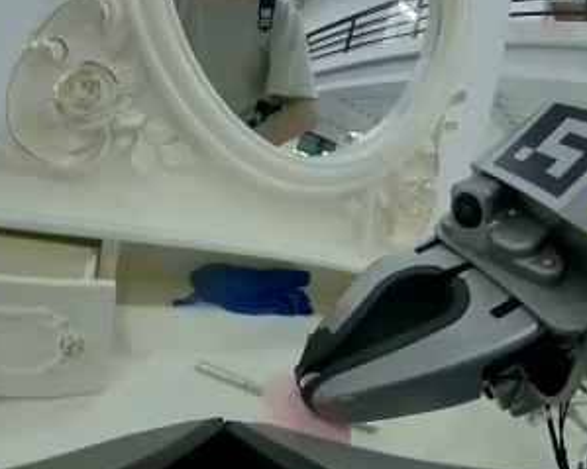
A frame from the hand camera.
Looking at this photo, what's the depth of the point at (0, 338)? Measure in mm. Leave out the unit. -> 99
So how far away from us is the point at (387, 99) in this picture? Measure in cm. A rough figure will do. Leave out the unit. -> 400
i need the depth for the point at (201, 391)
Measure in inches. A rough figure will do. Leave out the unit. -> 7
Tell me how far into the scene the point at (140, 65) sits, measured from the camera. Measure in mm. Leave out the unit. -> 261
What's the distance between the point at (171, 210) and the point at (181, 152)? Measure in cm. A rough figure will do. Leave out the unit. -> 7
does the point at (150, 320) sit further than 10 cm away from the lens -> Yes
